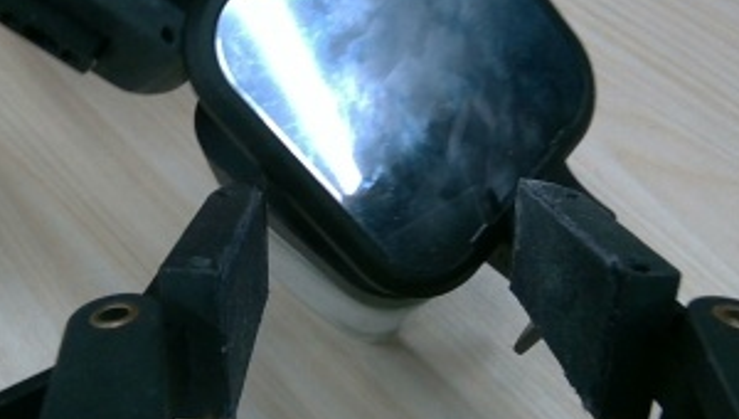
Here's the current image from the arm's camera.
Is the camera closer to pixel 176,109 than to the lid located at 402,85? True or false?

false

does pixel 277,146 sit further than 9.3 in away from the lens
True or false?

false

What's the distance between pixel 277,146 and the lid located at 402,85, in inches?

1.1

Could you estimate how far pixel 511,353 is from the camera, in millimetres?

193

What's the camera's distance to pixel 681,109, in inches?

9.3

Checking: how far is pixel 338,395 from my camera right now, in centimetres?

18.3

